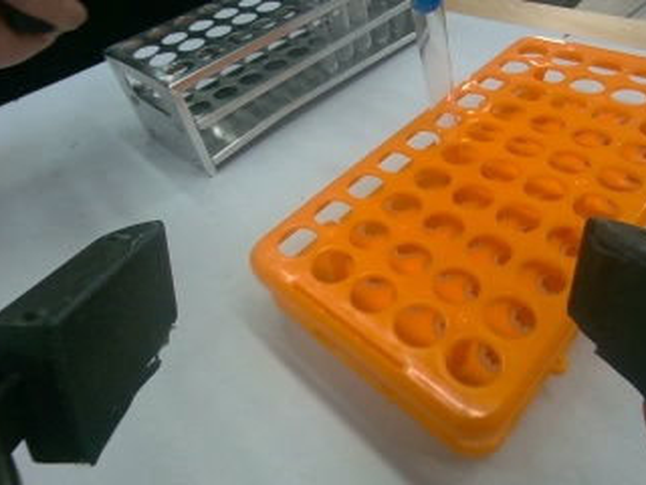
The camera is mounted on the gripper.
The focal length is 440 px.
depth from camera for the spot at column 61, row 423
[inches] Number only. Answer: 2.5
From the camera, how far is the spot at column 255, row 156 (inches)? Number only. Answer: 13.0
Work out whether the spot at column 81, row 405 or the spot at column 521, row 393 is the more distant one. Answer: spot at column 521, row 393
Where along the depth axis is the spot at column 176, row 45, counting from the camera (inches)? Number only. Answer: 12.2
